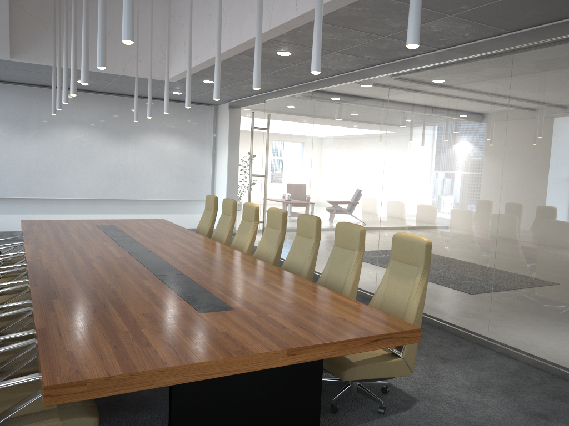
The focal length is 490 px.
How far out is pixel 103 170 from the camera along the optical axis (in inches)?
463

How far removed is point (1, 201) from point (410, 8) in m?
10.9

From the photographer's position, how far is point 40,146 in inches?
435

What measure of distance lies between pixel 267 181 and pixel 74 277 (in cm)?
647

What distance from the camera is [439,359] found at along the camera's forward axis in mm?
5185

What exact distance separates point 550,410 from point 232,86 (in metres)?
7.82

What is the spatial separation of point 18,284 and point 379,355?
13.8 feet

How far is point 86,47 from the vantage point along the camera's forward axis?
15.2ft

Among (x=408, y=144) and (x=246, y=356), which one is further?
(x=408, y=144)

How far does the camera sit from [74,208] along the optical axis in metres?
11.7

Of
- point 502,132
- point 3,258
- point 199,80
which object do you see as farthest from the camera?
point 199,80

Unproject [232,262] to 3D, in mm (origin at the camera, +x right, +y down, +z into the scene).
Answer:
(-558, 528, 5293)

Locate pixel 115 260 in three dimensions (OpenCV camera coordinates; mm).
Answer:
(-1733, 492, 5047)

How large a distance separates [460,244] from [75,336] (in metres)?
4.56

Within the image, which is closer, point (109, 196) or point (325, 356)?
point (325, 356)

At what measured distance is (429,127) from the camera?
639 cm

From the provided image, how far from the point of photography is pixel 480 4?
4.48m

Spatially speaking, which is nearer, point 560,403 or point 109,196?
point 560,403

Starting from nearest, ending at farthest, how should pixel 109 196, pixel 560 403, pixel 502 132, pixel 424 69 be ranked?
pixel 560 403 < pixel 502 132 < pixel 424 69 < pixel 109 196

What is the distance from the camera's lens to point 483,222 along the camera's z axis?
223 inches

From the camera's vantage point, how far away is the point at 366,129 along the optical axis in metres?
7.53

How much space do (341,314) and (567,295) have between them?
2658 mm

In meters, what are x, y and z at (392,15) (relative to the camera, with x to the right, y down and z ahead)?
(1.08, -1.98, 4.92)
